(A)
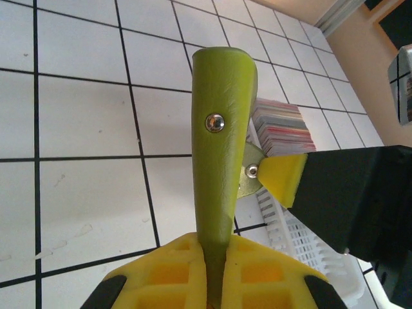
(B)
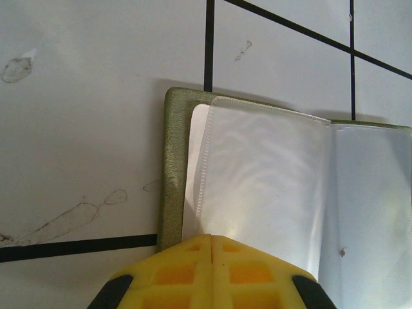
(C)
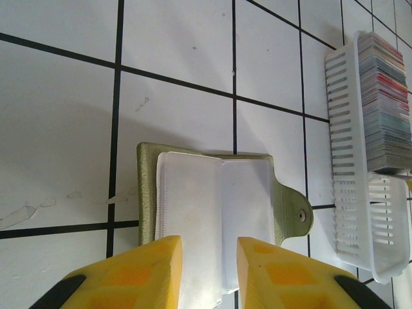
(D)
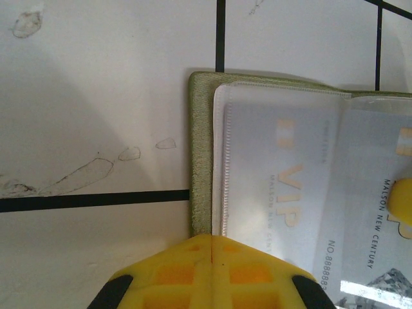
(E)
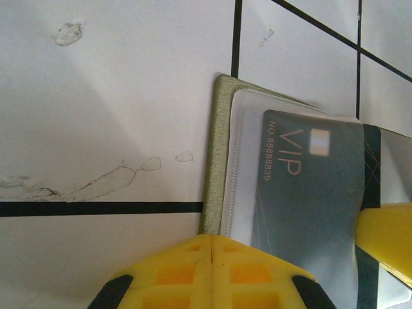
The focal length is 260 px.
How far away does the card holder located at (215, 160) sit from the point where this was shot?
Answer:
9.8 cm
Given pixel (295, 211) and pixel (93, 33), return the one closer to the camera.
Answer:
Pixel (93, 33)
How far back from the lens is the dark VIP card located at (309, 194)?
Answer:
11.2 cm
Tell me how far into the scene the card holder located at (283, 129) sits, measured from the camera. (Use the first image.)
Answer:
33.6 cm
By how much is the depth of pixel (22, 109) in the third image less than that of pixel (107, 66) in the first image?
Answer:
18.2 cm
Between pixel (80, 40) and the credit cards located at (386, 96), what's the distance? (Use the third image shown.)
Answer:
29.1 cm
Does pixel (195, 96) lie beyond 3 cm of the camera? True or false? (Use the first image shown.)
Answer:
True
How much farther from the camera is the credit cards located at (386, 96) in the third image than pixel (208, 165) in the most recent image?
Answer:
16.8 cm
